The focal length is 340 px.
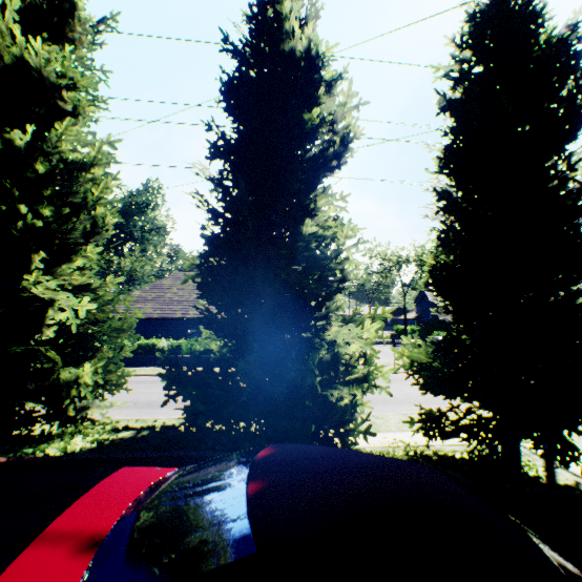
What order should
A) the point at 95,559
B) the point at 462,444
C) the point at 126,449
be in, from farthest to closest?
1. the point at 462,444
2. the point at 126,449
3. the point at 95,559

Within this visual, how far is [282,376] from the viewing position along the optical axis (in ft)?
19.6

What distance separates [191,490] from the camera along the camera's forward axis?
2140 millimetres

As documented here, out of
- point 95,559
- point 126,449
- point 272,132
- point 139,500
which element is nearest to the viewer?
point 95,559

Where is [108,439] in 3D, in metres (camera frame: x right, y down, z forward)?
(-3.26, 2.66, 6.09)

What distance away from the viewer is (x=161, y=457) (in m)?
5.57

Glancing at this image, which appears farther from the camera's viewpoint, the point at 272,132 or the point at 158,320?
the point at 158,320

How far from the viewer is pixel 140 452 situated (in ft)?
18.5

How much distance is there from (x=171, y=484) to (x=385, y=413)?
452 inches

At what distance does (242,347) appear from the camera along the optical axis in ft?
24.8

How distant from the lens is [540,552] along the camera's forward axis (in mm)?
1806

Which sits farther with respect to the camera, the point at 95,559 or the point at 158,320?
the point at 158,320

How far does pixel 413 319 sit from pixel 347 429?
69.0 metres

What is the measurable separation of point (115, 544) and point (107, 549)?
4cm

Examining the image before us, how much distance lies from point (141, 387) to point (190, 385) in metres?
12.6

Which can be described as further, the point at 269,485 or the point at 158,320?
the point at 158,320

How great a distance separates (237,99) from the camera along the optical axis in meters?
7.36

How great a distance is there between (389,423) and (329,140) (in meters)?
9.06

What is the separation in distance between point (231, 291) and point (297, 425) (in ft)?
8.70

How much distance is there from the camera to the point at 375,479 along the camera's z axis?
7.13ft

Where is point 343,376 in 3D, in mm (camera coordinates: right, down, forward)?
(1083, 1777, 6939)

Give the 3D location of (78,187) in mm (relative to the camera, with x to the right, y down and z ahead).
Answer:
(-4572, -2228, 7396)

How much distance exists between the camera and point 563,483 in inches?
277
